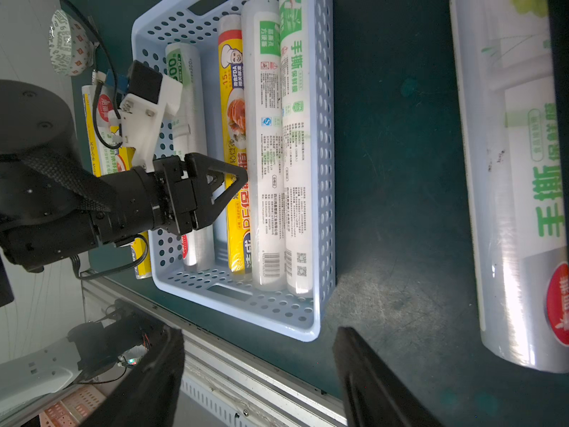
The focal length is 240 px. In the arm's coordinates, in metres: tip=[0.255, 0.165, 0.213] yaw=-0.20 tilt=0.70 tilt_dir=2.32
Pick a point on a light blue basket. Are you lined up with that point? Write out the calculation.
Light blue basket: at (288, 315)
Spot straight below the gripper: (364, 246)
Error right in the image ≈ -0.057 m
Error up in the image ≈ -0.062 m
Image right, in the arm's axes = (cos(yaw), sin(yaw)) = (cos(-0.20), sin(-0.20)) = (0.980, -0.199)
Image up, in the arm's axes = (-sin(yaw), cos(yaw)) = (0.199, 0.980)
Move = error right · image right + error up · image up = -0.057 · (0.980, -0.199) + (-0.062) · (0.199, 0.980) = (-0.068, -0.049) m
Goal = tip + move = (0.255, 0.165) + (-0.068, -0.049) = (0.187, 0.116) m
Length of the move = √((-0.068)² + (-0.049)²) = 0.084 m
Lined up (within 0.02 m)? 0.084 ≥ 0.02, so no
